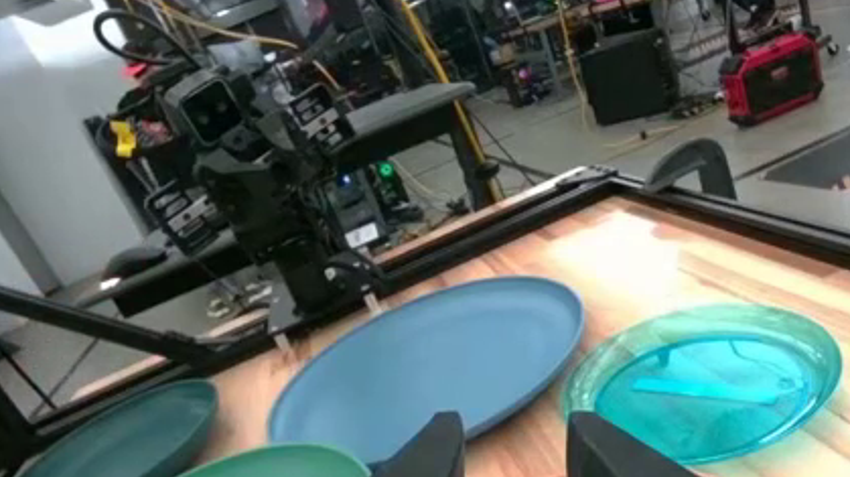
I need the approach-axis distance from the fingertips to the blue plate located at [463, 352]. 39.9 cm
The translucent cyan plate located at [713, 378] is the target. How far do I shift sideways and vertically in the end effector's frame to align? right: 13.9 cm, then down: 11.3 cm
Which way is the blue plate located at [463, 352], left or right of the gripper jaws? left
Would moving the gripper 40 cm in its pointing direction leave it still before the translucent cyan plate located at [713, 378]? no
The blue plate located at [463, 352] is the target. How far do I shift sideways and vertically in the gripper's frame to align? left: 1.0 cm, then down: 15.5 cm
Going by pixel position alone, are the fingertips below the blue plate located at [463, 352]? yes
